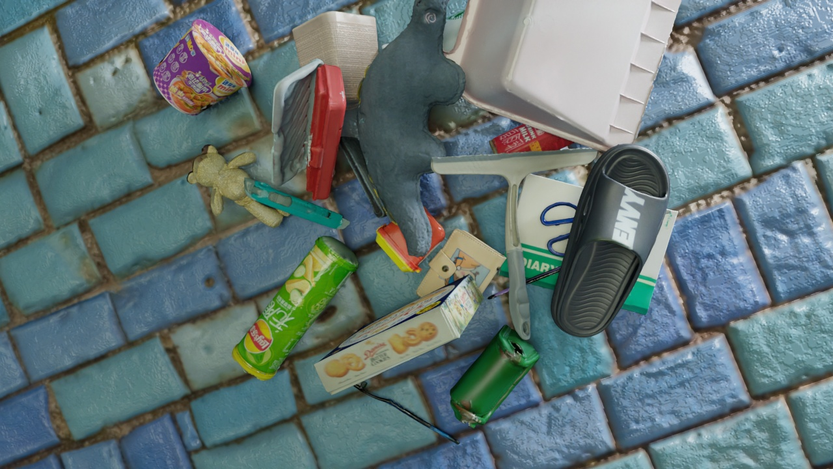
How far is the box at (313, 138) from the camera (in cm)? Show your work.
Opposite edges: (333, 65), (314, 200)
Physical size across the line of sight ≈ 17.8 cm
Size in the image = √((333 - 314)² + (200 - 65)²) = 136 px
Focal length ≈ 600 px
Depth = focal length · physical size / size in the image = 600 · 17.8 / 136 = 78.5 cm
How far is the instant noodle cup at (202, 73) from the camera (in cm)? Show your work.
Opposite edges: (170, 104), (233, 42)
Physical size across the line of sight ≈ 12.5 cm
Size in the image = √((233 - 170)² + (104 - 42)²) = 88 px
Depth = focal length · physical size / size in the image = 600 · 12.5 / 88 = 85.2 cm
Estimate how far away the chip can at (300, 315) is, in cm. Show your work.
Opposite edges: (344, 243), (246, 372)
Physical size across the line of sight ≈ 23.0 cm
Size in the image = √((344 - 246)² + (372 - 243)²) = 162 px
Depth = focal length · physical size / size in the image = 600 · 23.0 / 162 = 85.2 cm
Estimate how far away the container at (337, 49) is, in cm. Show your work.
Opposite edges: (348, 13), (348, 101)
Physical size across the line of sight ≈ 12.1 cm
Size in the image = 101 - 13 = 88 px
Depth = focal length · physical size / size in the image = 600 · 12.1 / 88 = 82.5 cm
